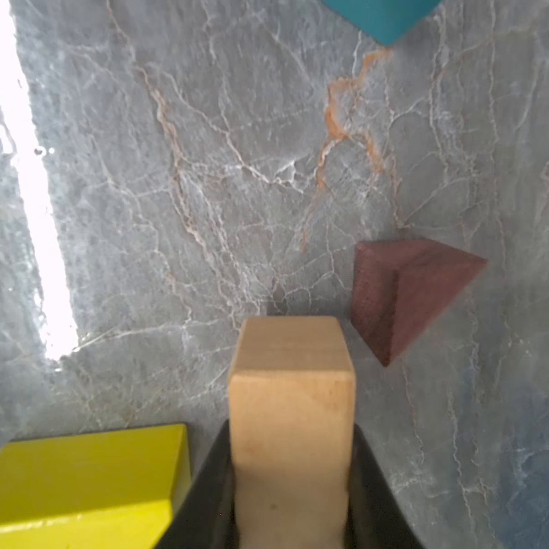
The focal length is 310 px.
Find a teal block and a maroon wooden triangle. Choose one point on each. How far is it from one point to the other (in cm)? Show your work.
Teal block: pixel (383, 18), depth ≈ 8.3 cm
Maroon wooden triangle: pixel (407, 296), depth ≈ 8.6 cm
Offset across the image ≈ 7.0 cm
Depth offset = 8.6 - 8.3 = 0.3 cm
Distance = √(offset across the image² + depth offset²) = √(7.0² + 0.3²) = 7.0 cm
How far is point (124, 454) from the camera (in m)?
0.10
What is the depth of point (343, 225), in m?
0.11
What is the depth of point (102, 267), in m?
0.10
